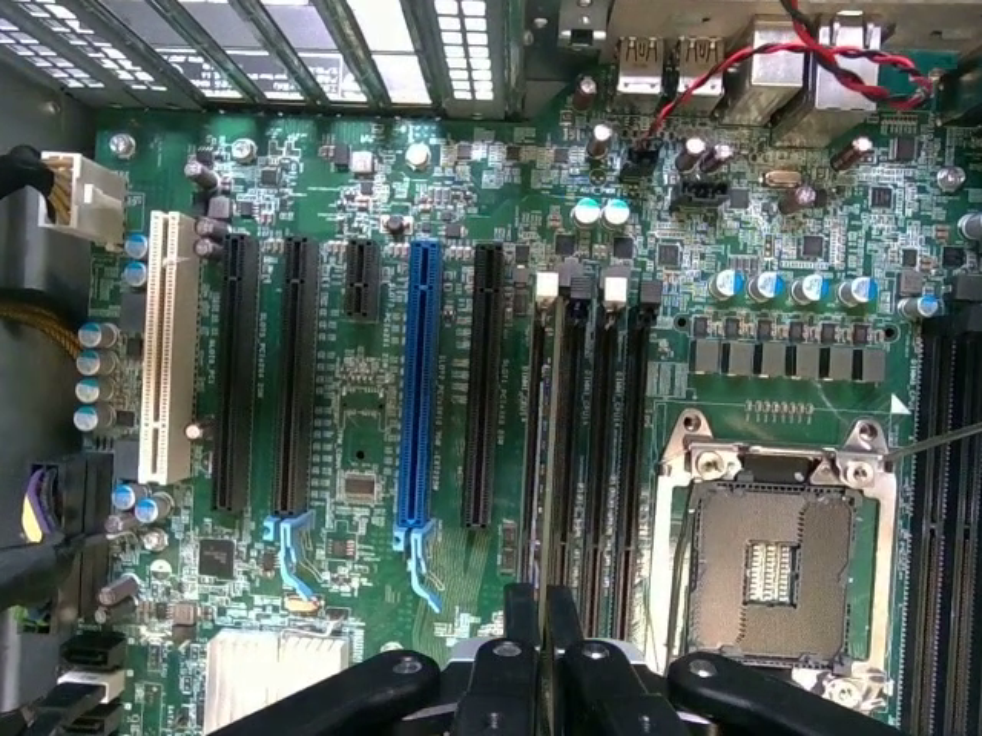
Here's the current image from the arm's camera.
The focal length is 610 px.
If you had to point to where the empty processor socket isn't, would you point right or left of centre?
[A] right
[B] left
[B]
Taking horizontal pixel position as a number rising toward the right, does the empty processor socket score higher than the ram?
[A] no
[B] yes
[B]
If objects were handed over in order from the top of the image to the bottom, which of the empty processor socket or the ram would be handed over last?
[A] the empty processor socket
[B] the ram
[A]
